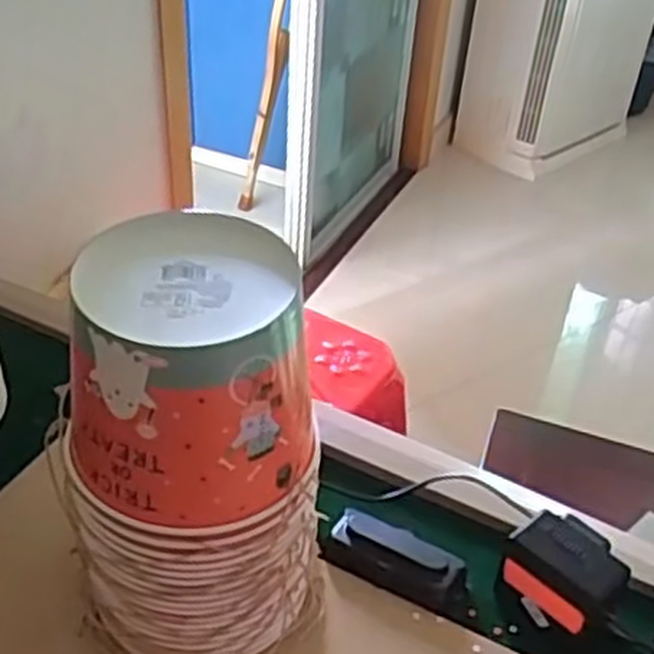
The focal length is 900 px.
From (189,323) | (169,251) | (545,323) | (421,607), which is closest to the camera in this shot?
(189,323)

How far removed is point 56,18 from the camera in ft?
3.877

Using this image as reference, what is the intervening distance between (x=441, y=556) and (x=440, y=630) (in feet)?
0.189

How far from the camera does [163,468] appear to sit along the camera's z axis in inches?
19.87

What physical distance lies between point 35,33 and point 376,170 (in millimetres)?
1580

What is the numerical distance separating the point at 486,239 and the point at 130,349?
202.0 cm

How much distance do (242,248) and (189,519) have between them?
0.542 feet

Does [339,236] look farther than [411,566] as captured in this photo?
Yes

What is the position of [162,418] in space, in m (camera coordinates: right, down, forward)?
(-0.091, 0.050, 0.485)

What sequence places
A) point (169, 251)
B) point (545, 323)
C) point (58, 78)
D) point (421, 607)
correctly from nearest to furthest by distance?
point (169, 251) < point (421, 607) < point (58, 78) < point (545, 323)

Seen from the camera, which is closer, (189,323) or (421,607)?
(189,323)

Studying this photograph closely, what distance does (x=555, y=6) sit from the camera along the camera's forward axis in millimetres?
2612

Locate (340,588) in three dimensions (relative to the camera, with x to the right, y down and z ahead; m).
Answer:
(0.009, 0.200, 0.682)

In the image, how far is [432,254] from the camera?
2.329 m

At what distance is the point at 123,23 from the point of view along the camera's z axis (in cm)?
128.6

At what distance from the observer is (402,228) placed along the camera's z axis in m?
2.395

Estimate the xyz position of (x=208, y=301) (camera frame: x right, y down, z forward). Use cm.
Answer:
(-6.8, -1.4, 50.7)

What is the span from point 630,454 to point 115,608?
2.893 ft

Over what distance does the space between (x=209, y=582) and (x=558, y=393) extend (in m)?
1.826

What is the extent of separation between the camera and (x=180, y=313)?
0.498 meters

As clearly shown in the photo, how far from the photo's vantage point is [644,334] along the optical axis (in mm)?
2402

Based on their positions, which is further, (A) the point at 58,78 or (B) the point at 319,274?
(B) the point at 319,274

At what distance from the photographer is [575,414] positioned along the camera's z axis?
7.459 ft
